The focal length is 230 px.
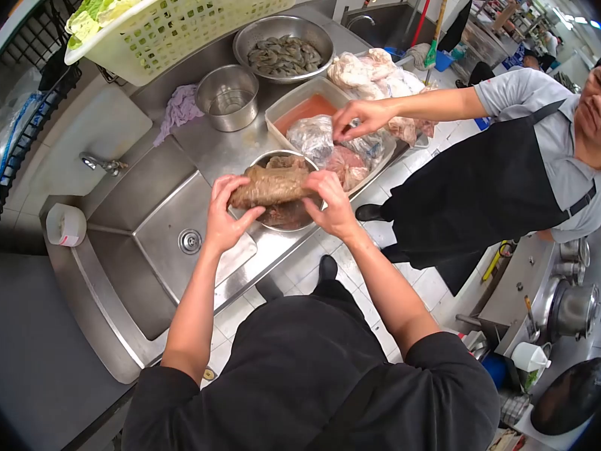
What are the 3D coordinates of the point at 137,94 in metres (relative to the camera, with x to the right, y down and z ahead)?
(-0.492, -0.390, 0.482)

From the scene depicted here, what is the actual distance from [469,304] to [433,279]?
588 millimetres

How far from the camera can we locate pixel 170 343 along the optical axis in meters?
0.336

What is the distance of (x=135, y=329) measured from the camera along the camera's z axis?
22.74 inches

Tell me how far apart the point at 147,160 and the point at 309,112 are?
653mm

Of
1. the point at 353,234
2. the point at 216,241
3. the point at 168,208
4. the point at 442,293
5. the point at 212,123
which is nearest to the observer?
the point at 216,241

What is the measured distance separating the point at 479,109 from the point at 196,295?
0.813m

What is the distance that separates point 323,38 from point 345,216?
2.117 ft

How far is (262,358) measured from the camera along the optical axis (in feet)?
0.961

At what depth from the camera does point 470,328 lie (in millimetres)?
1363

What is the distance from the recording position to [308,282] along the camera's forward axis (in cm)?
144.6

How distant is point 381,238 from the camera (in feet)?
5.070

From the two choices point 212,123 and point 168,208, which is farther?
point 168,208

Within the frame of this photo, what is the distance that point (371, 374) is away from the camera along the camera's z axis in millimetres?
231

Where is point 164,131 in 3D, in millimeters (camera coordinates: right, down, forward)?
(-467, -318, 648)

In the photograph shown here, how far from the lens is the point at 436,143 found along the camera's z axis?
5.713 ft

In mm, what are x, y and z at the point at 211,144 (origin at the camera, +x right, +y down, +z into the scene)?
(-280, -255, 660)

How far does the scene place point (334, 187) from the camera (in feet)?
1.404

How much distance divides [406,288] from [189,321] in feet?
1.353

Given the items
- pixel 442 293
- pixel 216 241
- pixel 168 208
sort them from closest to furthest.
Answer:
pixel 216 241 → pixel 168 208 → pixel 442 293

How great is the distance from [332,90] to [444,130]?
1619 mm

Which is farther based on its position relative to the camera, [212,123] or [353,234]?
[212,123]
